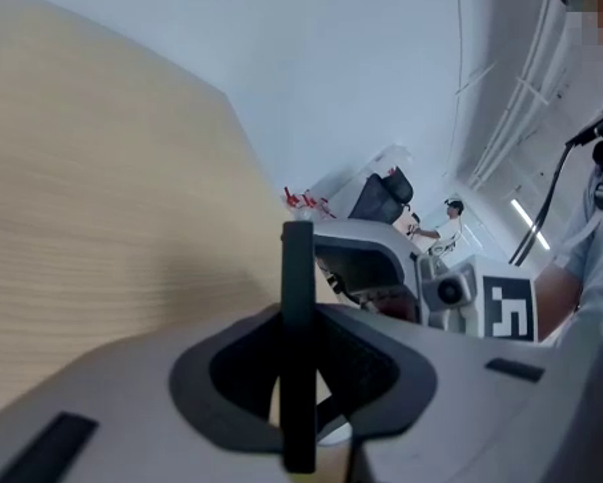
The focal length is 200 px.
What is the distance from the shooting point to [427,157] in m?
1.90

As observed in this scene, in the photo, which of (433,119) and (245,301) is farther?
(433,119)

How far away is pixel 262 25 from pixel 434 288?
776 mm

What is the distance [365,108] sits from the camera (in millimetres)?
932

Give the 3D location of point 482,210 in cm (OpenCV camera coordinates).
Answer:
(352.0, -46.0, 309.2)

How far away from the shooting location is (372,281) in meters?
0.18

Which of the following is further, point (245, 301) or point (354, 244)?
point (245, 301)

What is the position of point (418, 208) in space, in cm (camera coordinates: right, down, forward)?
(203.1, -52.5, 314.8)

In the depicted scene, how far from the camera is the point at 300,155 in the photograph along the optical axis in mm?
1040

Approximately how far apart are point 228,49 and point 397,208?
1360 millimetres

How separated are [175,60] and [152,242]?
2.012 feet

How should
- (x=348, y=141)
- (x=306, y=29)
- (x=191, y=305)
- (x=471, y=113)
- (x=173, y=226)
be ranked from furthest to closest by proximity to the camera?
(x=471, y=113) → (x=348, y=141) → (x=306, y=29) → (x=173, y=226) → (x=191, y=305)

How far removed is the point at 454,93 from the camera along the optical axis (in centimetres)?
112.7

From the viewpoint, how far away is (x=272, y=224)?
0.35 metres

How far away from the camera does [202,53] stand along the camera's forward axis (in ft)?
1.32

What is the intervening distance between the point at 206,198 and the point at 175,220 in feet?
0.22

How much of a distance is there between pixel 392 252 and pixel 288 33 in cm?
76.2

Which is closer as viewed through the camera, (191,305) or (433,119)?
(191,305)

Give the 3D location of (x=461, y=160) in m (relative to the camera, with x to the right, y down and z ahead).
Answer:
(2.471, -1.153, 2.423)

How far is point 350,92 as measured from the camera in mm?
793

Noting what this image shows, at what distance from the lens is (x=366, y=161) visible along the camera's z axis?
1.45 m

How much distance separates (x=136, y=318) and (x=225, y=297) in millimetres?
89

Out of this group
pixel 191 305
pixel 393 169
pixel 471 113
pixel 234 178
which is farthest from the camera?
pixel 471 113
